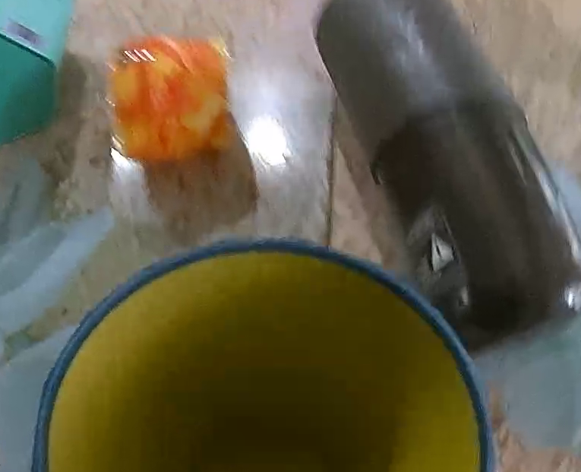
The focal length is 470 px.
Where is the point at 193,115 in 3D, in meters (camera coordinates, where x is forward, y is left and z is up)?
(0.201, 0.043, 0.055)

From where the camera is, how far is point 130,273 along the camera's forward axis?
0.696 feet

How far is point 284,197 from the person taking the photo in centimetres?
22.3

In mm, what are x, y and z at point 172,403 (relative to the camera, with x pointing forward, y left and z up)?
(109, 30, -42)

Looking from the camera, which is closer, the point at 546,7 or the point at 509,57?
the point at 509,57

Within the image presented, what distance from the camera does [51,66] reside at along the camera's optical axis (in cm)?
23.3

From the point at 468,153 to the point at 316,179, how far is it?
9.1 centimetres

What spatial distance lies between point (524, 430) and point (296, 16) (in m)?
0.28

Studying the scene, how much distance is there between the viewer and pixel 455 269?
149 millimetres

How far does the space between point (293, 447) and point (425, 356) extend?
85mm

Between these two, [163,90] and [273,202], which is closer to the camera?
[163,90]

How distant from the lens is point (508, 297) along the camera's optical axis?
13.6 centimetres

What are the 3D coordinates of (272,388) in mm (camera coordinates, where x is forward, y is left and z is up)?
(125, 5, -42)

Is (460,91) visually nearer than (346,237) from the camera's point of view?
Yes

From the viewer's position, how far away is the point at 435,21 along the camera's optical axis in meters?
0.17

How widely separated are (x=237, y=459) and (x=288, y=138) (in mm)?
159

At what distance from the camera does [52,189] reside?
242 mm

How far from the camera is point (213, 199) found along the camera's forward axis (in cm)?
22.6

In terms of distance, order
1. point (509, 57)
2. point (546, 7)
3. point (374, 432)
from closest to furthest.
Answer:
1. point (374, 432)
2. point (509, 57)
3. point (546, 7)

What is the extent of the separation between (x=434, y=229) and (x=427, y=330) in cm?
8.2

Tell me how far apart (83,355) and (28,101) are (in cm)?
24.0

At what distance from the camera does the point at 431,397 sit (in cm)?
8.3

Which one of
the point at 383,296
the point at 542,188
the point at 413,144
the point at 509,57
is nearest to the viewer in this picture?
the point at 383,296
